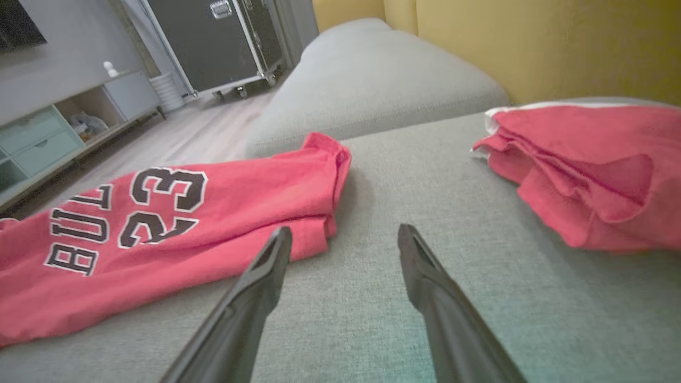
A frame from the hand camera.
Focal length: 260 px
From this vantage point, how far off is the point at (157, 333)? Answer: Roughly 0.164 m
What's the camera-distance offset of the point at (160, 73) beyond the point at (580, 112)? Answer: Roughly 2.578 m
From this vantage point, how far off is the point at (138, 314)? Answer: Roughly 0.176 m
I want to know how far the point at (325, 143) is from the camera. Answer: Roughly 0.262 m
